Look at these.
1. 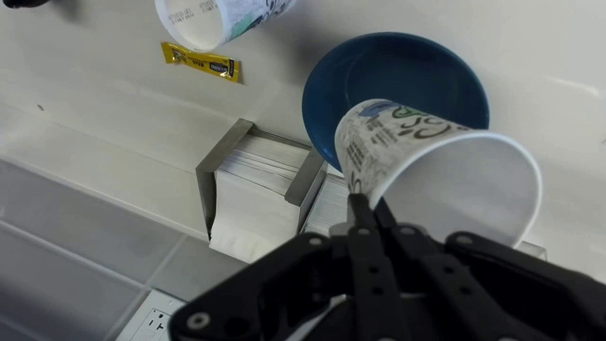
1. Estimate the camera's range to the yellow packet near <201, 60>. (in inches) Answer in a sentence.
I'd say 18.0 in.
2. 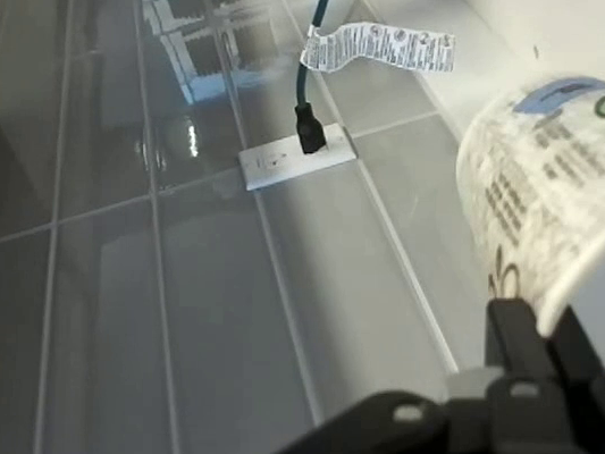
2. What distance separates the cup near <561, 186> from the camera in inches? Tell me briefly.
Close to 6.6 in.
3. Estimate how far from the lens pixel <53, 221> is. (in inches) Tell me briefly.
About 40.5 in from the camera.
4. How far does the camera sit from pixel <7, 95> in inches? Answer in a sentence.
That's 55.0 in.
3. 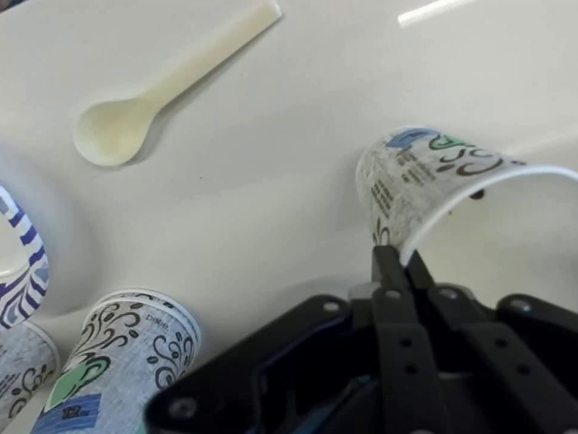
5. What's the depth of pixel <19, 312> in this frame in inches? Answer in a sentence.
It's about 12.7 in away.
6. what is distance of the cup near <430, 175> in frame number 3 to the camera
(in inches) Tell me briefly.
6.5 in from the camera.
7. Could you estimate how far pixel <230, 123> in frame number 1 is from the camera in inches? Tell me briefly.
20.9 in, roughly.
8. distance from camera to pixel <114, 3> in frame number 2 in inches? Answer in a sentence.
The depth is 64.6 in.
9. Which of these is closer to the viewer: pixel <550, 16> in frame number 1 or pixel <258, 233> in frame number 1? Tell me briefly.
Pixel <550, 16> in frame number 1, by the look of it.
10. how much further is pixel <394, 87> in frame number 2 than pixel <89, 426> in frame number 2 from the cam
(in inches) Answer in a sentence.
My estimate is 13.2 in.
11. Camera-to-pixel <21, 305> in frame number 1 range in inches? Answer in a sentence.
It's roughly 20.4 in from the lens.
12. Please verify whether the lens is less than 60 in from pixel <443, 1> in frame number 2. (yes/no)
yes
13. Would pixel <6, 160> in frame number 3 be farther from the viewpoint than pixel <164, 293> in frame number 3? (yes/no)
no
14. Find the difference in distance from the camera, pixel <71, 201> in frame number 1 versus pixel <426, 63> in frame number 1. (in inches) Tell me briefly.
Estimated 11.9 in.
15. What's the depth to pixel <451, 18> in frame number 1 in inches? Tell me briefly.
Estimated at 12.6 in.
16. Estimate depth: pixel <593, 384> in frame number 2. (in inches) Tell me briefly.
Looks like 5.0 in.
